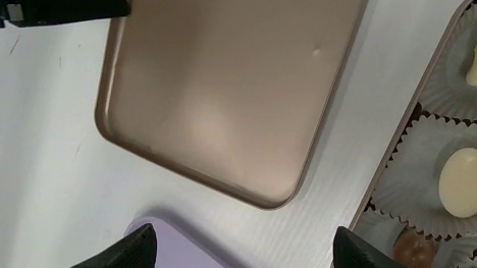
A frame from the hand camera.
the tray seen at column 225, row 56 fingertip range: 19cm.
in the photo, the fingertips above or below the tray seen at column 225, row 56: Below.
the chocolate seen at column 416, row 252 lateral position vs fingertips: Right 10cm.
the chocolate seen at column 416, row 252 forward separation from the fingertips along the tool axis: 4cm.
